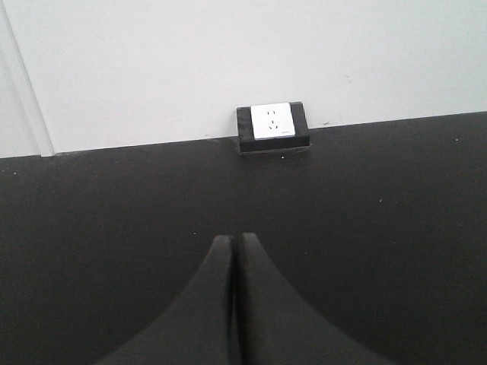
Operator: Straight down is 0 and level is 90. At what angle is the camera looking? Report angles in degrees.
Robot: 59
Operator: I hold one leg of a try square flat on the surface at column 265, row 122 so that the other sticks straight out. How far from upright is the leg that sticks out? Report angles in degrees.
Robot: 31
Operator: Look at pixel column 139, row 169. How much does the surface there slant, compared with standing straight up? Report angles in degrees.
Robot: 90
